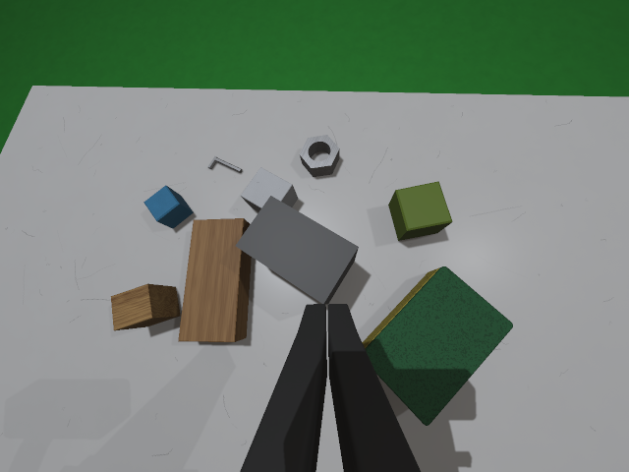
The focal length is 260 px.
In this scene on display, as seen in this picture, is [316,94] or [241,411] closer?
[241,411]

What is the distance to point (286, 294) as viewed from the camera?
0.874 feet

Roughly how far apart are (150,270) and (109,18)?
96.82 inches

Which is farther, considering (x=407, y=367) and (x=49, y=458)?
(x=49, y=458)

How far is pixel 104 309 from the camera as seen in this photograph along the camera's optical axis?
283 millimetres

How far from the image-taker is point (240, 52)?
5.144 ft

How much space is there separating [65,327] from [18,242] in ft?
0.44

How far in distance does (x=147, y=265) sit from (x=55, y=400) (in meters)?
0.16

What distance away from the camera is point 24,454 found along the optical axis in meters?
0.25

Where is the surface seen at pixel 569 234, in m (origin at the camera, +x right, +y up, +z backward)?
(0.250, 0.001, -0.253)

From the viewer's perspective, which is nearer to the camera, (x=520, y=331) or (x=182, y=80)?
(x=520, y=331)

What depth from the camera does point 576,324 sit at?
23.3 cm

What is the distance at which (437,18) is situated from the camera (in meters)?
1.48

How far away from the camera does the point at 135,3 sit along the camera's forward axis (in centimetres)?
178.2

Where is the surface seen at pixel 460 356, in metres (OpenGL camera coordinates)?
(0.114, -0.094, -0.201)

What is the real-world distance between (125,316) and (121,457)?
137 millimetres

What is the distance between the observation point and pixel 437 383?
7.78 inches
